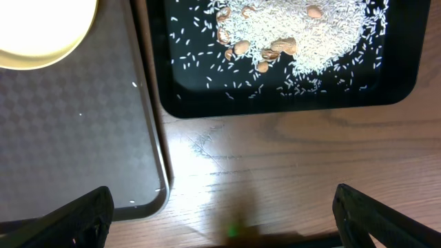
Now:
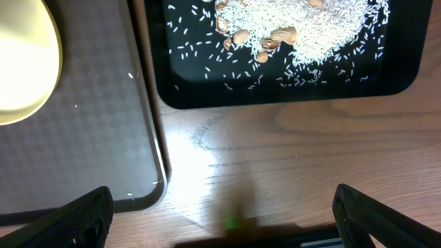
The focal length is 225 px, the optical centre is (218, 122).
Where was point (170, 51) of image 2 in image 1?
[172, 61]
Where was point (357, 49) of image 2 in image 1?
[356, 59]
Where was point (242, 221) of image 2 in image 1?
[244, 229]
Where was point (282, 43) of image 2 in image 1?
[282, 53]
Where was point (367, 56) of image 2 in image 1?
[366, 65]
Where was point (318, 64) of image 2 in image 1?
[318, 74]
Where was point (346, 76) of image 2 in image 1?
[345, 86]
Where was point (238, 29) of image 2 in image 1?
[238, 40]
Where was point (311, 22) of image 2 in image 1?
[310, 33]
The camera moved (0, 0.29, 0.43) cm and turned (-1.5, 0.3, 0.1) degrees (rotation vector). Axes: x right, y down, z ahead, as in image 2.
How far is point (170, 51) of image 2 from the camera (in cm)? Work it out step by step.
Same point in image 1: (172, 61)
Lens distortion: small
Without the rotation = (172, 61) rotated by (1.5, -0.3, -0.1) degrees = (170, 55)
Shift in y = 55 - 51 = 4 px, too small to triangulate
Depth by eye ≈ 25.5 cm
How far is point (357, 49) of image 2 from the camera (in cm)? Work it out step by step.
Same point in image 1: (356, 59)
Lens distortion: small
Without the rotation = (356, 59) rotated by (1.5, -0.3, -0.1) degrees = (355, 53)
Shift in y = 53 - 49 = 4 px, too small to triangulate
Depth by eye ≈ 25.9 cm
